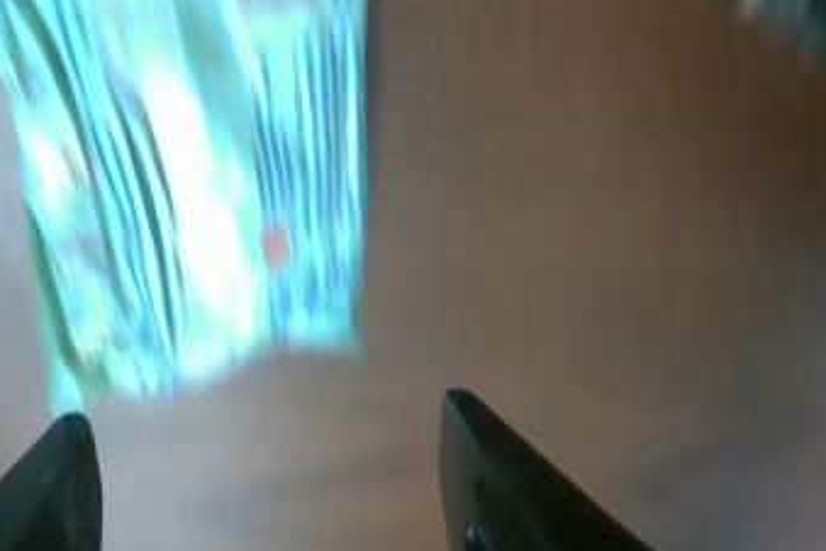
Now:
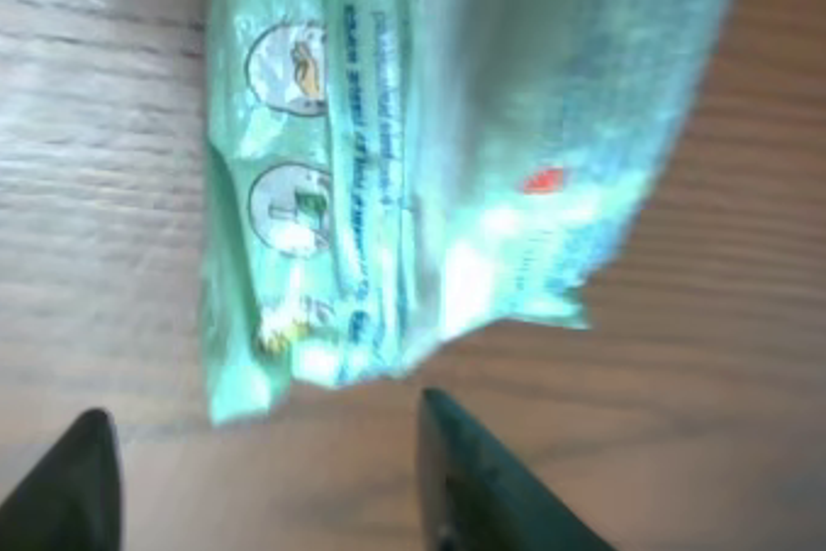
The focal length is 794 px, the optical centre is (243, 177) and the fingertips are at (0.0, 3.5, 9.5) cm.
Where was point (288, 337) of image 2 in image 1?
[94, 361]
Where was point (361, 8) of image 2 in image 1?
[98, 138]
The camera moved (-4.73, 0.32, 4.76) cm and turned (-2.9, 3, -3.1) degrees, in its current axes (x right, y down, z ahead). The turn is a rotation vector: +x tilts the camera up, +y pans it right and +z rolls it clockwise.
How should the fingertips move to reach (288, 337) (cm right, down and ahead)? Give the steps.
In image 1: (94, 361)
Lens distortion: small
Without the rotation = (94, 361) rotated by (2.9, -3, 3.1) degrees = (44, 312)
Parallax in x = 44 - 288 = -244 px
Pixels from centre = 44 - 243 = -199 px
Depth = (focal length × move right - pixels from centre × move ahead) / parallax = (794 × (-4.73) - (-199) × 4.76) / (-244) = (-3755.62 - (-947.24)) / (-244) = -2808.38 / (-244) = 11.5 cm
Right of the camera = (x - centre x) × depth / focal length = (288 - 243) × 11.5 / 794 = 0.7 cm
Down from the camera = (y - centre y) × depth / focal length = (337 - 177) × 11.5 / 794 = 2.3 cm
Offset = (right, down, depth) - fingertips = (0.7, 2.3, 11.5) - (0.0, 3.5, 9.5) = (0.7, -1.2, 2.0) cm
Would the fingertips close on that exact spot? no
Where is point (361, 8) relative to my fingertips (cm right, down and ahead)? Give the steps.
In image 1: (98, 138)
Lens distortion: small
Without the rotation = (98, 138) rotated by (2.9, -3, 3.1) degrees = (57, 88)
Parallax in x = 57 - 361 = -304 px
Pixels from centre = 57 - 243 = -186 px
Depth = (focal length × move right - pixels from centre × move ahead) / parallax = (794 × (-4.73) - (-186) × 4.76) / (-304) = (-3755.62 - (-885.36)) / (-304) = -2870.26 / (-304) = 9.4 cm
Right of the camera = (x - centre x) × depth / focal length = (361 - 243) × 9.4 / 794 = 1.4 cm
Down from the camera = (y - centre y) × depth / focal length = (8 - 177) × 9.4 / 794 = -2.0 cm
Offset = (right, down, depth) - fingertips = (1.4, -2.0, 9.4) - (0.0, 3.5, 9.5) = (1.4, -5.5, -0.1) cm
Would the fingertips close on that exact spot? no
